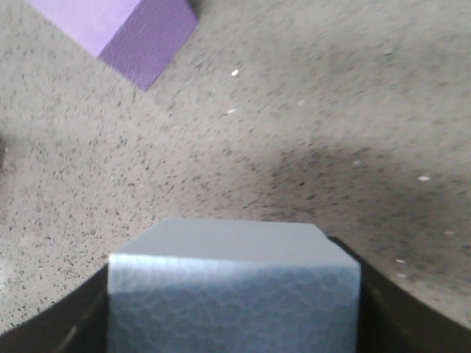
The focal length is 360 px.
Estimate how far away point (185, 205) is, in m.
0.232
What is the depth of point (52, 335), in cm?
6.7
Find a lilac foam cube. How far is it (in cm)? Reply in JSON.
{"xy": [136, 36], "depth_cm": 20.1}
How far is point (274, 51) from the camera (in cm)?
23.4
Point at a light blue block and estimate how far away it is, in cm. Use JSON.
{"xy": [199, 286], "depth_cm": 8.7}
